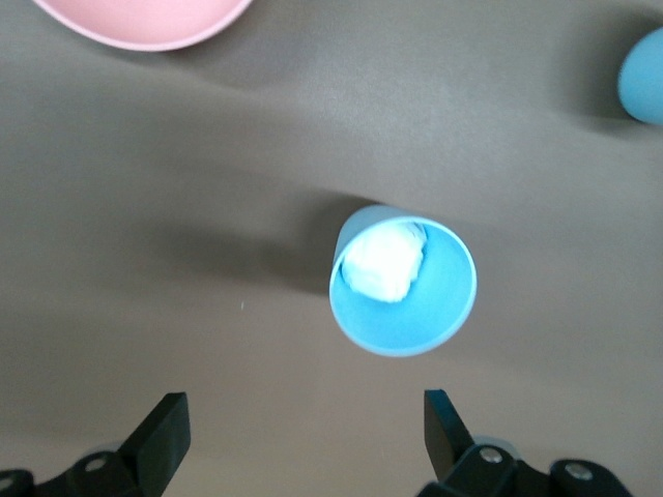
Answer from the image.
### To move the pink bowl at (132, 25) off the picture by the shortest route, should it be slid left or right?
(A) left
(B) right
(A) left

### Relative to the light-blue cup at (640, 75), is steering to the right a move toward or away from it?
(A) away from
(B) toward
(B) toward

